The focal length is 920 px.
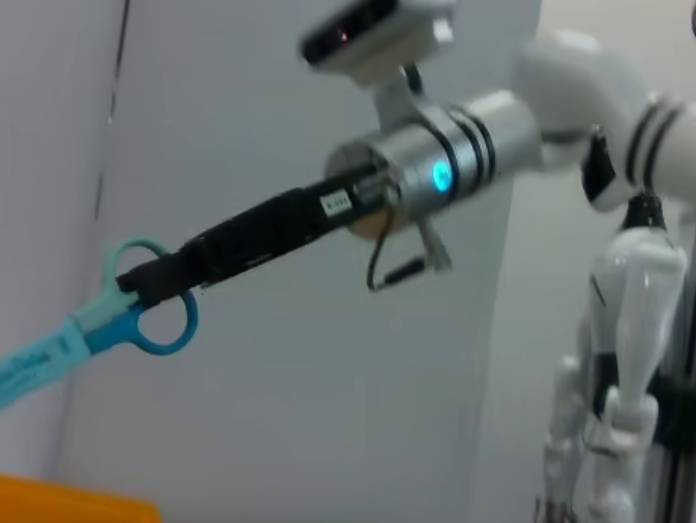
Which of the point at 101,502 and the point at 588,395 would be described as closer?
the point at 101,502

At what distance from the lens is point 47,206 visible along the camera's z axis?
0.808 m

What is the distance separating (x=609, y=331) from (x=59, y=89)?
1500mm

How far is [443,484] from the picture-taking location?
85.3 cm

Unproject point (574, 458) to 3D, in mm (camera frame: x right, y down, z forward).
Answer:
(545, 475, 2236)

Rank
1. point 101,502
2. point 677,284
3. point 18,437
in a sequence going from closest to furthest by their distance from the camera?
point 101,502
point 18,437
point 677,284

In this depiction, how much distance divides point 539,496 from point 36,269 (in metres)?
1.972

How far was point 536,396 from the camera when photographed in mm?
2552

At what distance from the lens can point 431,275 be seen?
86.0 centimetres

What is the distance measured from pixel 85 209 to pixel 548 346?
187.1 cm

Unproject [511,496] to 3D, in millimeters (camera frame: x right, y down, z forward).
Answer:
(447, 645, 2550)

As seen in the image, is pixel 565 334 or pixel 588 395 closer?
pixel 588 395

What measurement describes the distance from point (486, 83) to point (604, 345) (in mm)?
1299

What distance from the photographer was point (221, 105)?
893 mm

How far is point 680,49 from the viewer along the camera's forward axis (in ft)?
8.288

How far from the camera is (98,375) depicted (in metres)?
0.904

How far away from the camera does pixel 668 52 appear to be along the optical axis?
2.531 meters

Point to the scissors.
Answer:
(53, 352)
